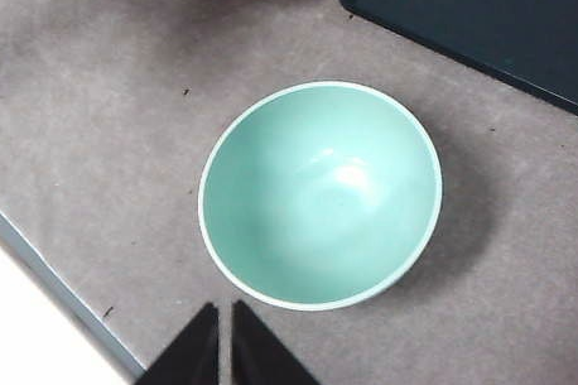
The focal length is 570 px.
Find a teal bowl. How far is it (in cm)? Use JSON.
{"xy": [319, 192], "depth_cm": 33.5}
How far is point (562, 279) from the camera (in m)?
0.27
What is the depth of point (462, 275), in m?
0.29
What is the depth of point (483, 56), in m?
0.33
